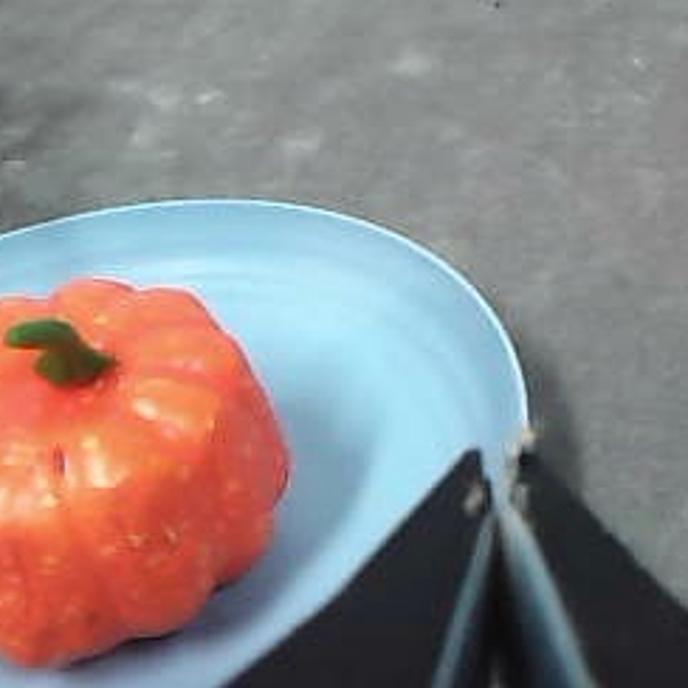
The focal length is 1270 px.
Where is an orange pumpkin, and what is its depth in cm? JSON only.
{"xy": [77, 463], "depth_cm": 23.2}
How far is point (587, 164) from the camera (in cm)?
40.1
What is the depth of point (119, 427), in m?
0.238
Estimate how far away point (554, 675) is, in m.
0.092
